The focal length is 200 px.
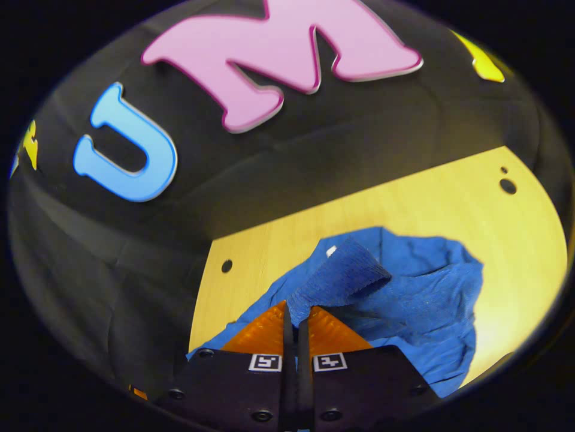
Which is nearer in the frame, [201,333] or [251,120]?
[251,120]

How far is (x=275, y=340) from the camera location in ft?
0.260

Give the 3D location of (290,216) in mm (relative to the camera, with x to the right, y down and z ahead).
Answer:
(8, 3, 579)

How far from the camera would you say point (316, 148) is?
0.347 meters

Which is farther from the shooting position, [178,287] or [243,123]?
[178,287]

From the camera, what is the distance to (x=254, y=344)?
0.244 feet

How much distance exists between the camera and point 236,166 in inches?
15.00

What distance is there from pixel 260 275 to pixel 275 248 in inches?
3.78

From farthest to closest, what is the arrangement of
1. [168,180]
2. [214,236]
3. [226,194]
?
1. [214,236]
2. [226,194]
3. [168,180]

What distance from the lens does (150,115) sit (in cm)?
23.3

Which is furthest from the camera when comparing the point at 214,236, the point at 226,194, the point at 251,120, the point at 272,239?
the point at 214,236

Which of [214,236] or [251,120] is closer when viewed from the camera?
[251,120]

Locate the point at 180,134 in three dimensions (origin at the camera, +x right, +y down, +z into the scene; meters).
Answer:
(-0.200, -0.175, 0.289)

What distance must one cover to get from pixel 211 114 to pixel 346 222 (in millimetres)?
397

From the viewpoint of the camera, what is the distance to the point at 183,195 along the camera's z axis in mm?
448

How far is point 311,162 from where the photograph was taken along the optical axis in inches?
15.11

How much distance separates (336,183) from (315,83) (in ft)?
0.908

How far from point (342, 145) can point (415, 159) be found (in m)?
0.202

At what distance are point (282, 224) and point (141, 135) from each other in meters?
0.468

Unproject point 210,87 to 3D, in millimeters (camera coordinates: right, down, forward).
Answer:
(-119, -227, 214)

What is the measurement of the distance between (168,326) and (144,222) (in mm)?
666

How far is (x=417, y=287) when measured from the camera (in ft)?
0.823

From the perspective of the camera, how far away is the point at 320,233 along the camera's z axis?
1.574 feet
